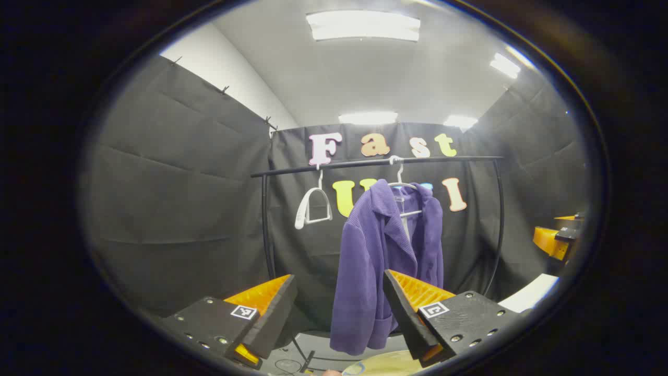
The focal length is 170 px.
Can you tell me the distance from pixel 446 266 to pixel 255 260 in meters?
1.320

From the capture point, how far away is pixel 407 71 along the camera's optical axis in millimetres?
1591

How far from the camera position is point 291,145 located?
52.61 inches

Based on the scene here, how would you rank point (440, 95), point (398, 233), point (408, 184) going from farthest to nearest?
point (440, 95), point (408, 184), point (398, 233)

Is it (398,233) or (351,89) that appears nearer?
(398,233)

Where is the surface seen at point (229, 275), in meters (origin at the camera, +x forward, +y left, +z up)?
(0.705, 0.598, -0.561)

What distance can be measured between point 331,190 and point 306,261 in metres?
0.592

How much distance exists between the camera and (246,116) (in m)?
1.081

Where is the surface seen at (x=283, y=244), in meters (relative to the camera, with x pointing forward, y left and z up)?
(1.063, 0.349, -0.431)

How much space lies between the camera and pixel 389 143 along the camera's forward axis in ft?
4.064

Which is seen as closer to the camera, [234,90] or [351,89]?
[234,90]

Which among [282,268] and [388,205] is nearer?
[388,205]

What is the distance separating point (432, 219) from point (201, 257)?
3.369 feet

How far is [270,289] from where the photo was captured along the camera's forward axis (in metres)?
0.107

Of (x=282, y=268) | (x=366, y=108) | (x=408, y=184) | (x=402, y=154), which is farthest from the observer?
(x=366, y=108)

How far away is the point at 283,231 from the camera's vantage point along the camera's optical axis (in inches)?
43.05

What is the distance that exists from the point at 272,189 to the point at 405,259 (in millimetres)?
1088

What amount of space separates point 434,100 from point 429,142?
71.67 inches

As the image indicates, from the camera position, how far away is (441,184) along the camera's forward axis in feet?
3.360

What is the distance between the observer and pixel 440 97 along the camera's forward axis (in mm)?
1946

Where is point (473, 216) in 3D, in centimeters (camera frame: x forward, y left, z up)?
(90.0, -104.1, -22.4)

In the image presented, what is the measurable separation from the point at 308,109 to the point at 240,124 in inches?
75.84

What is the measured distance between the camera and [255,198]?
3.562 ft
